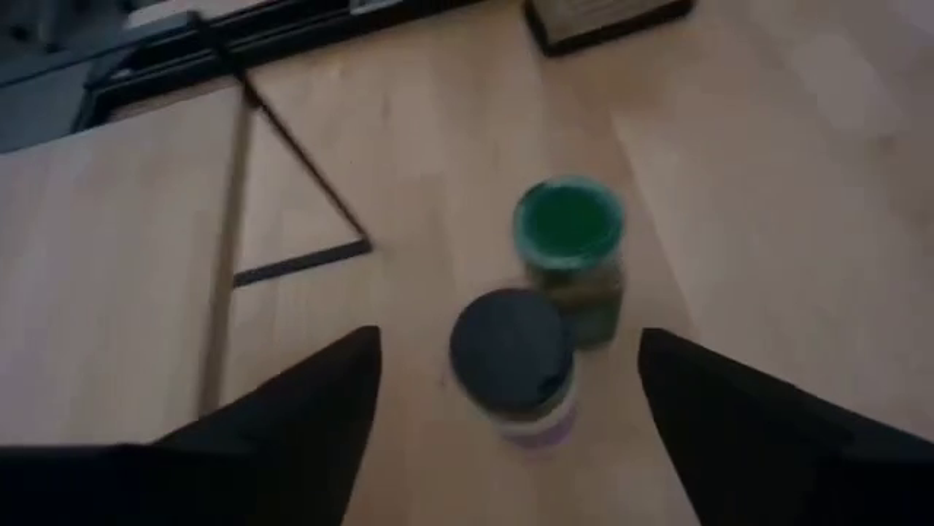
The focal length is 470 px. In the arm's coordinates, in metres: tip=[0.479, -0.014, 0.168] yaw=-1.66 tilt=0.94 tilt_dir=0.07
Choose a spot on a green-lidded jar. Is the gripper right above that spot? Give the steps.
Green-lidded jar: at (569, 218)
Going straight down, the gripper lands at: (559, 471)
Offset right in the image ≈ 0.018 m
Offset up in the image ≈ 0.076 m
Image right, in the arm's axes = (cos(yaw), sin(yaw)) = (cos(-1.66), sin(-1.66)) = (-0.089, -0.996)
Image up, in the arm's axes = (-sin(yaw), cos(yaw)) = (0.996, -0.089)
Move = offset right × image right + offset up × image up = 0.018 × (-0.089, -0.996) + 0.076 × (0.996, -0.089) = (0.074, -0.025) m
Goal = tip + move = (0.479, -0.014) + (0.074, -0.025) = (0.553, -0.039) m
Distance to move = √(0.074² + (-0.025)²) = 0.078 m
Lined up (within 0.02 m)? 0.078 ≥ 0.02, so no
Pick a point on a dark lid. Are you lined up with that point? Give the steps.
Dark lid: at (511, 342)
Going straight down, the gripper lands at: (559, 471)
Offset right in the image ≈ -0.007 m
Offset up in the image ≈ 0.025 m
Image right, in the arm's axes = (cos(yaw), sin(yaw)) = (cos(-1.66), sin(-1.66)) = (-0.089, -0.996)
Image up, in the arm's axes = (-sin(yaw), cos(yaw)) = (0.996, -0.089)
Move = offset right × image right + offset up × image up = -0.007 × (-0.089, -0.996) + 0.025 × (0.996, -0.089) = (0.026, 0.005) m
Goal = tip + move = (0.479, -0.014) + (0.026, 0.005) = (0.505, -0.009) m
Distance to move = √(0.026² + 0.005²) = 0.026 m
Lined up (within 0.02 m)? 0.026 ≥ 0.02, so no
